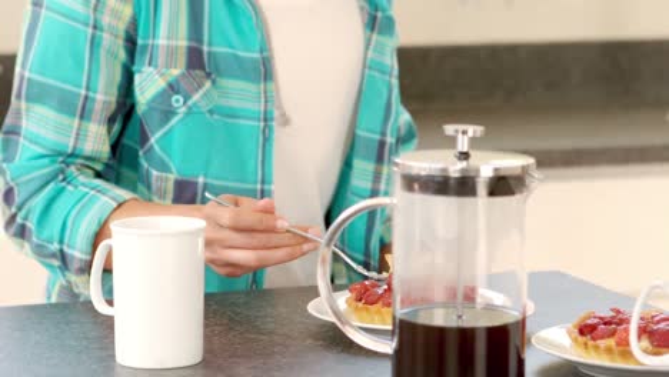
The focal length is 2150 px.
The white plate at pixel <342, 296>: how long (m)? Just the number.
0.20
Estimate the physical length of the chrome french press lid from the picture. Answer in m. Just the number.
0.10
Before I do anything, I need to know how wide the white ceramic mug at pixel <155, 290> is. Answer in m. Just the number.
0.09
